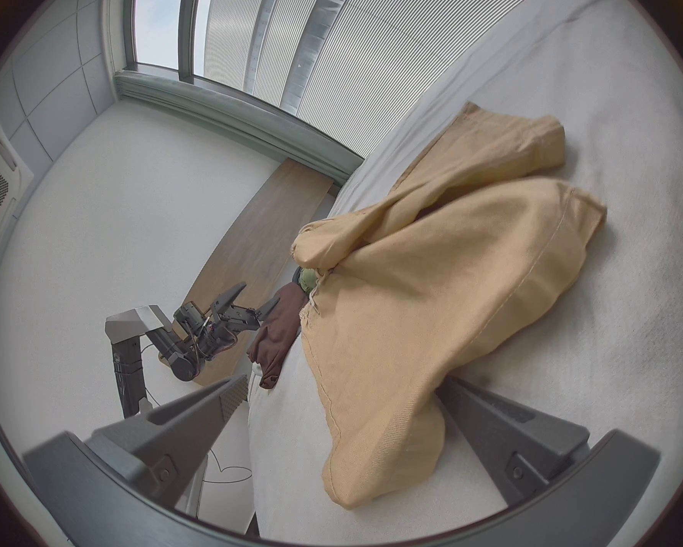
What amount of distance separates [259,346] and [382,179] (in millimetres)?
577

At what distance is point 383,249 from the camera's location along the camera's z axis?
0.193 meters

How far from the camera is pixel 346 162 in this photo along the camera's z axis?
1.220m

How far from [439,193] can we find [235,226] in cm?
116.9

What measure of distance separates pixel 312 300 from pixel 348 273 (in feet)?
0.439

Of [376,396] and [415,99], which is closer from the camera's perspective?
[376,396]

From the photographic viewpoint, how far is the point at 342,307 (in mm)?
294

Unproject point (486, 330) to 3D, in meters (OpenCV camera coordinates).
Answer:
(0.065, 0.025, 0.075)

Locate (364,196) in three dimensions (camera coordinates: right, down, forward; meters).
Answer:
(0.067, -0.224, 0.558)

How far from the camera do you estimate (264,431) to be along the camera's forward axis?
341 mm

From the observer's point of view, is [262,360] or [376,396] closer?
[376,396]

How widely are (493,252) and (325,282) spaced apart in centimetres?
33.5

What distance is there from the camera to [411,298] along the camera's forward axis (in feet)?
0.573

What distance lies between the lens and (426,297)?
0.496ft

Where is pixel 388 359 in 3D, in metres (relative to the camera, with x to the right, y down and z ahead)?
(0.041, 0.075, 0.163)

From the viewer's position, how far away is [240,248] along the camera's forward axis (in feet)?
3.376

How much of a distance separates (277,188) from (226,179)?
1.208ft

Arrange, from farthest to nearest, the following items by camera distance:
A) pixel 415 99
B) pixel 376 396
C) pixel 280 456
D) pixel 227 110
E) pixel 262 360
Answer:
pixel 227 110
pixel 415 99
pixel 262 360
pixel 280 456
pixel 376 396

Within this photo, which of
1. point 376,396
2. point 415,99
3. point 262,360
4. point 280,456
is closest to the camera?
point 376,396

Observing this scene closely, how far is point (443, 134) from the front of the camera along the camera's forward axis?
0.249 metres

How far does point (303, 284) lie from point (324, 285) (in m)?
0.210

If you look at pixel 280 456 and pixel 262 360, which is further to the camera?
pixel 262 360

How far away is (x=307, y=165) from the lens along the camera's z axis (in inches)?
52.06
